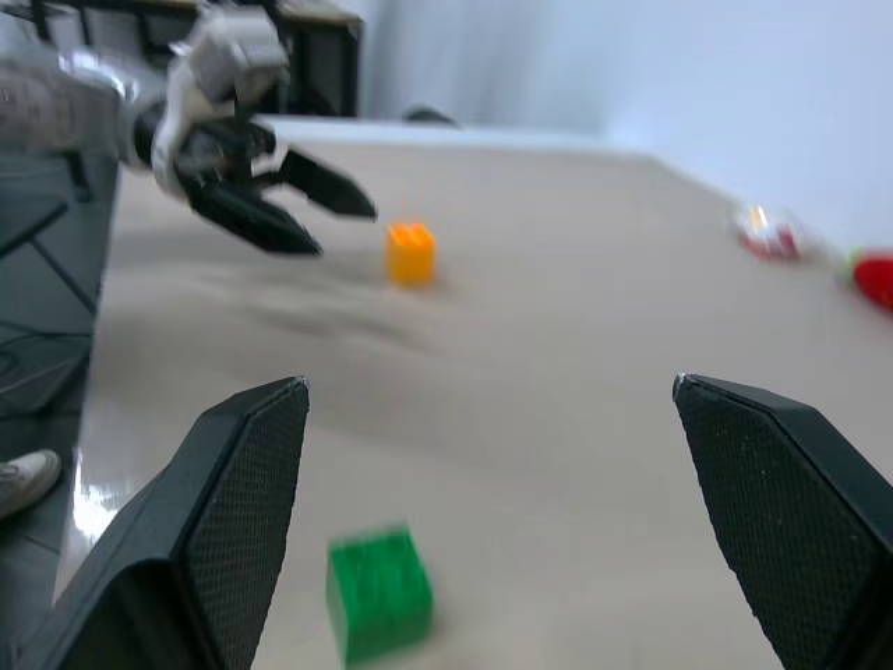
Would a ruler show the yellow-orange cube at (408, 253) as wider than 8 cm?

No.

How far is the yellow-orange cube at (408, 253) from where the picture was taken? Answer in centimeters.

Around 41.1 cm.

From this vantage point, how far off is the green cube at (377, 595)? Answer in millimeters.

Around 185 mm.

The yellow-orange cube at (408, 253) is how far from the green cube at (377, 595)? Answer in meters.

Around 0.270 m.

